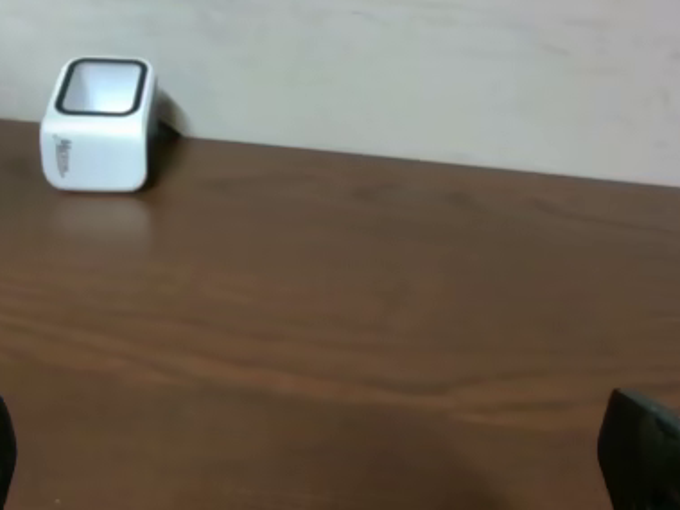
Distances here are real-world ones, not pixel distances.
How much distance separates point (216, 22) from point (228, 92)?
6.8 cm

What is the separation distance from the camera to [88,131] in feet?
1.49

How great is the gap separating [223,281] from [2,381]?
14.7 cm

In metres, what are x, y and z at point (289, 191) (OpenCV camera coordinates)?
(-0.045, -0.057, 0.515)

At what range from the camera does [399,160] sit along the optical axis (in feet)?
1.94

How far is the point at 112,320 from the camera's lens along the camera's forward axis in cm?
35.3

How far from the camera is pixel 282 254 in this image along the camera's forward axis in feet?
1.42

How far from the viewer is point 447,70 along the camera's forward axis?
54.9cm

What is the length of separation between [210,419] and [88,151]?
27.2 centimetres

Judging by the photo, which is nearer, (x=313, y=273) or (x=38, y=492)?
(x=38, y=492)

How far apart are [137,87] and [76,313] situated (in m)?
0.23

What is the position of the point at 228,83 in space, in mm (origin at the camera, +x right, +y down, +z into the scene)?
(-111, -171, 569)

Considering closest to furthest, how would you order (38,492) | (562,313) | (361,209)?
(38,492)
(562,313)
(361,209)

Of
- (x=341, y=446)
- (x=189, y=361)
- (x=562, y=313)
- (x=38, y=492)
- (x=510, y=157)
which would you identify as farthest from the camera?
(x=510, y=157)

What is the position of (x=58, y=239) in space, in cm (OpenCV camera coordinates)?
(-21.0, -1.1, 42.0)

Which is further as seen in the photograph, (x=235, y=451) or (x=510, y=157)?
(x=510, y=157)

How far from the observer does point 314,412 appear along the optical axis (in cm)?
30.9

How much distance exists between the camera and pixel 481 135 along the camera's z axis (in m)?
0.58

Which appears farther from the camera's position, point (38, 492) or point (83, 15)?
point (83, 15)

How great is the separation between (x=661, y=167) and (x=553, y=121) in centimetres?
11.9

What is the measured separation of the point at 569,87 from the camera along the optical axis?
54.9cm

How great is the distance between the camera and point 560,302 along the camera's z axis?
1.356ft

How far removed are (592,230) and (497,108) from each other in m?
0.15
